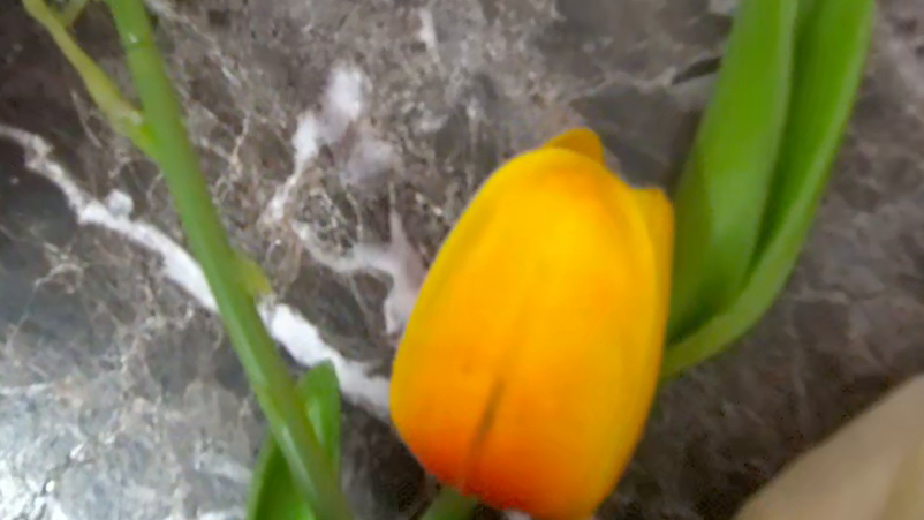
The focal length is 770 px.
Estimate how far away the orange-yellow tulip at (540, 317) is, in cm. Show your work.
Real span ≈ 3.0 cm
Opposite edges: (430, 272), (658, 367)
Span in pixels = √((658 - 430)² + (367 - 272)²) = 247 px
Distance = focal length × real span / span in pixels = 770 × 3.0 / 247 = 9.4 cm
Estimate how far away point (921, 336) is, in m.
0.12
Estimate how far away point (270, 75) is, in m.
0.13
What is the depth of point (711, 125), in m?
0.11
